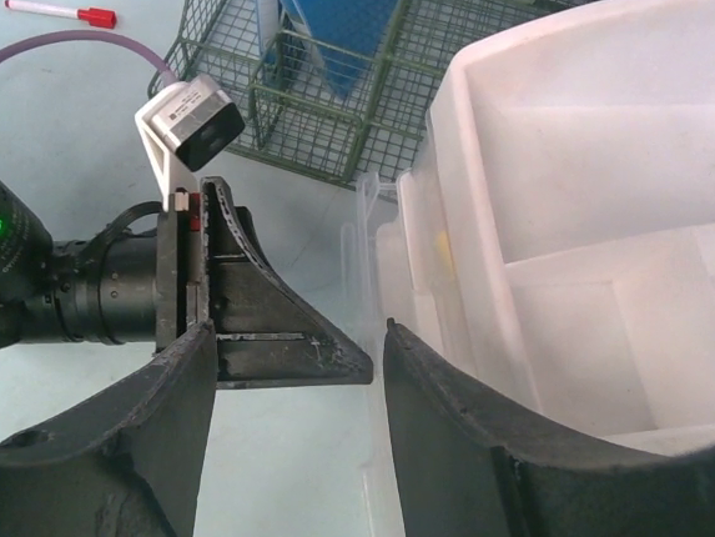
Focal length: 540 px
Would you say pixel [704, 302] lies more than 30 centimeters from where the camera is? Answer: no
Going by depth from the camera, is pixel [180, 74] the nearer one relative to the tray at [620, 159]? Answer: no
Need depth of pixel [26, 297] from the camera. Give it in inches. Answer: 9.5 inches
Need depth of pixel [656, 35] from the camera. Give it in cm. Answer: 22.8 centimeters
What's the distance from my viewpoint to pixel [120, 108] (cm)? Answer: 46.3 centimeters
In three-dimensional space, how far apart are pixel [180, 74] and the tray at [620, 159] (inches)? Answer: 15.1 inches
